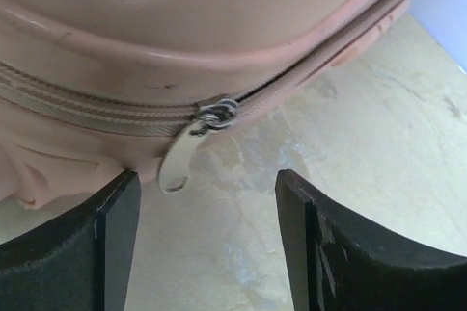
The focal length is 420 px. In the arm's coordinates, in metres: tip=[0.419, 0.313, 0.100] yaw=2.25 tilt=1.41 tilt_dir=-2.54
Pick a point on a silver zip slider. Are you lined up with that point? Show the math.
Silver zip slider: pixel (215, 118)
Spot straight below the gripper: (138, 243)
Offset right in the image: about -0.016 m (measured parallel to the ground, though from here the point appears right of the landing spot)
Offset up in the image: about 0.000 m
Image right, in the arm's axes = (cos(yaw), sin(yaw)) = (cos(2.25), sin(2.25)) = (-0.628, 0.778)
Image up, in the arm's axes = (-sin(yaw), cos(yaw)) = (-0.778, -0.628)
Move = offset right * image right + offset up * image up = -0.016 * (-0.628, 0.778) + 0.000 * (-0.778, -0.628) = (0.010, -0.012) m
New position = tip + move = (0.419, 0.313) + (0.010, -0.012) = (0.429, 0.301) m
Length of the move = sqrt(0.010^2 + (-0.012)^2) = 0.016 m
Lined up (within 0.02 m)? 0.016 < 0.02, so yes
